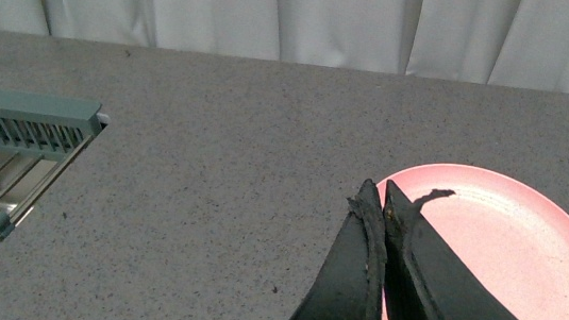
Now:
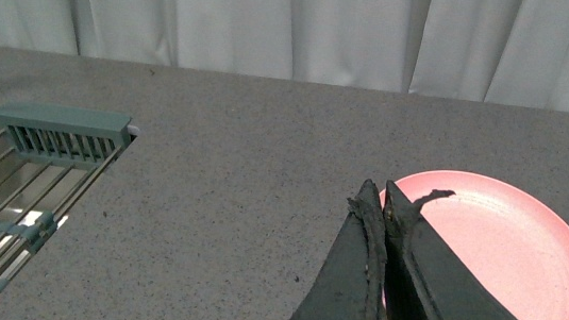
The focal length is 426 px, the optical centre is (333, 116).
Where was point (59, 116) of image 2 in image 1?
[21, 104]
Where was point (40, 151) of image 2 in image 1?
[6, 141]
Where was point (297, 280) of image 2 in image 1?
[275, 290]
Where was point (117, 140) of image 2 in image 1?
[85, 130]
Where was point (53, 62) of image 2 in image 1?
[22, 43]
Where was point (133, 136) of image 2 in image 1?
[103, 125]
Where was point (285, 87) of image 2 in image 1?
[272, 69]
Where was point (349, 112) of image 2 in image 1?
[340, 96]
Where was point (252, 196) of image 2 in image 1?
[230, 192]
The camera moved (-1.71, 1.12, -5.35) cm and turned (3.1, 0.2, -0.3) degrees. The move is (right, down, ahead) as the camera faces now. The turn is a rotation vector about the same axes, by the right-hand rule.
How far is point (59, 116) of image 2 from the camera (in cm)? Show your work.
Same point in image 1: (21, 104)
Lens distortion: small
Without the rotation = (21, 104) rotated by (-3.1, -0.2, 0.3) degrees = (19, 125)
Shift in x = 19 - 59 = -40 px
Pixels from centre = 19 - 333 = -314 px
Depth = (focal length · move right - pixels from centre · move ahead) / shift = (426 · (-1.71) - (-314) · (-5.35)) / (-40) = (-728.46 - 1679.9) / (-40) = -2408.36 / (-40) = 60.2 cm
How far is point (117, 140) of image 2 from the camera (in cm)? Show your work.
Same point in image 1: (85, 130)
Lens distortion: small
Without the rotation = (85, 130) rotated by (-3.1, -0.2, 0.3) degrees = (82, 152)
Shift in x = 82 - 117 = -35 px
Pixels from centre = 82 - 333 = -251 px
Depth = (focal length · move right - pixels from centre · move ahead) / shift = (426 · (-1.71) - (-251) · (-5.35)) / (-35) = (-728.46 - 1342.85) / (-35) = -2071.31 / (-35) = 59.2 cm
